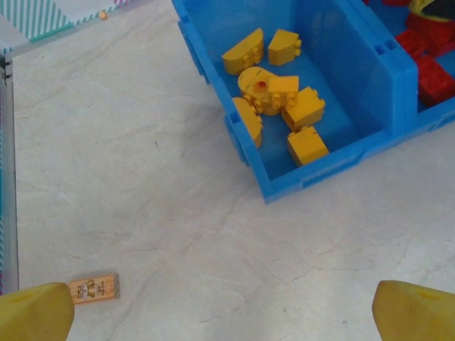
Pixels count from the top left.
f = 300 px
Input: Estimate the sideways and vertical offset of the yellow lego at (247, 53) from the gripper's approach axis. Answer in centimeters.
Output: right 3.6, then up 5.4
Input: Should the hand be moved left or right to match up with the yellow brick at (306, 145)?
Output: right
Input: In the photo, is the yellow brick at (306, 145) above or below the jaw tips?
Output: above
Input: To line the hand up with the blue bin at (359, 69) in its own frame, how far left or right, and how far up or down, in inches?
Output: right 5.5, then up 1.8
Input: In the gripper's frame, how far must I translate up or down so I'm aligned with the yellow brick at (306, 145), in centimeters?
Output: down 3.5
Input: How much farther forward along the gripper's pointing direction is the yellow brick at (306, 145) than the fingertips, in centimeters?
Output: 25.0
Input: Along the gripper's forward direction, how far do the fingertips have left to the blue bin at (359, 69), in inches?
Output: 9.9
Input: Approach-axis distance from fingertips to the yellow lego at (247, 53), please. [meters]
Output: 0.357
